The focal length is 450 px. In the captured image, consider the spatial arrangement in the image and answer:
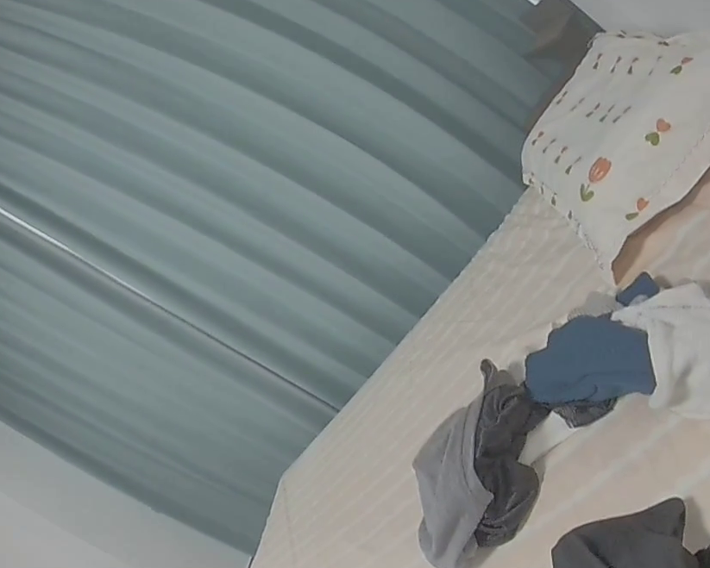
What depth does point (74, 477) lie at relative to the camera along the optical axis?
244.9 centimetres

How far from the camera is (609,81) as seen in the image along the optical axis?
881 millimetres

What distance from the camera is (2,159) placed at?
5.527ft

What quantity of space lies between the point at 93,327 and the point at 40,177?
75.6 centimetres

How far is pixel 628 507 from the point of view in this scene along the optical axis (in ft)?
1.295

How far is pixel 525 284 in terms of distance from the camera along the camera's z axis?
926mm

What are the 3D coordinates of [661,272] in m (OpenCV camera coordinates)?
(0.419, -0.037, 0.568)

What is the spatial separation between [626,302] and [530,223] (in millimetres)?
569

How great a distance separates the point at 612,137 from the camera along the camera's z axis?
70.0 cm

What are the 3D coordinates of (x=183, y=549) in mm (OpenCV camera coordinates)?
(-1161, 1751, 2497)

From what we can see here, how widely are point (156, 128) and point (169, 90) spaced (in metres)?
0.150

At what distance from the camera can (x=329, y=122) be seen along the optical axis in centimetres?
155.3

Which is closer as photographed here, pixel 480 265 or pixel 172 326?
pixel 480 265

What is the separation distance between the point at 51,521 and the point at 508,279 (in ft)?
9.544

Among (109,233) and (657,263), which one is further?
(109,233)

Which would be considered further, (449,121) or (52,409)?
(52,409)

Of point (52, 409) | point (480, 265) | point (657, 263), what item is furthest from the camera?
point (52, 409)

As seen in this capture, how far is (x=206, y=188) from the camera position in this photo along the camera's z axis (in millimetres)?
1678

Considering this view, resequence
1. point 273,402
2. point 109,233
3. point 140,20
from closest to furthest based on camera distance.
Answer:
point 140,20 < point 109,233 < point 273,402

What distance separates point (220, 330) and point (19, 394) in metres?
1.626

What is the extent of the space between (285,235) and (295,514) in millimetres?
1024

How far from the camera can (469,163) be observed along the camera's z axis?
61.09 inches

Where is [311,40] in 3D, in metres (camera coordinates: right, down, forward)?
(-0.123, -0.812, 1.454)
